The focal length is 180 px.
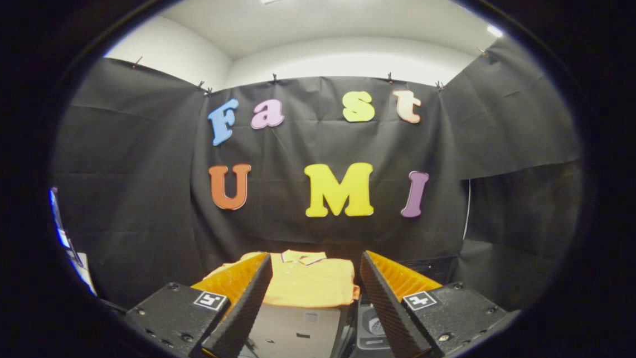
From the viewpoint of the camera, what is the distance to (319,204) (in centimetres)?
97.6

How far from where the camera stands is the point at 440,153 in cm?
85.6

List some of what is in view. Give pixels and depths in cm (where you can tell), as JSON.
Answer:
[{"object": "folded yellow polo shirt", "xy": [308, 280], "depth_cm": 41.6}, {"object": "pale grey box", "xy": [295, 333]}, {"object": "dark appliance", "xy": [373, 324]}]

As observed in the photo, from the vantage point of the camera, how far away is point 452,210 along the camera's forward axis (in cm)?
80.7

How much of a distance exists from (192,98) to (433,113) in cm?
166.9

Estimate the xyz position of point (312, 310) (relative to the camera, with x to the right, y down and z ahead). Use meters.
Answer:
(-0.015, 0.368, 0.321)

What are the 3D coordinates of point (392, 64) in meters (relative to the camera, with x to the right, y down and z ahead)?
(0.537, -0.962, 0.956)

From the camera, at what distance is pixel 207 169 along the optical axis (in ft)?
3.595

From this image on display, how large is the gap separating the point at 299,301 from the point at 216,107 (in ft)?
4.744

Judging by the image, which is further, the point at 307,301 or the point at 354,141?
the point at 354,141

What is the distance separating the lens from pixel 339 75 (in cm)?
102.3

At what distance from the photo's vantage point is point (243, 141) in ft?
3.495

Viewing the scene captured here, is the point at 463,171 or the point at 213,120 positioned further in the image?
the point at 213,120

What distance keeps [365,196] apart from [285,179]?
18.26 inches

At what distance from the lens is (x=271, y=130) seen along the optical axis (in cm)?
103.2

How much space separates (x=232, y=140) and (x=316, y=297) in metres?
1.126

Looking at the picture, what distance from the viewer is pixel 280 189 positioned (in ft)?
3.351

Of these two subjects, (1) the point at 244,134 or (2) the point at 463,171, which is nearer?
(2) the point at 463,171
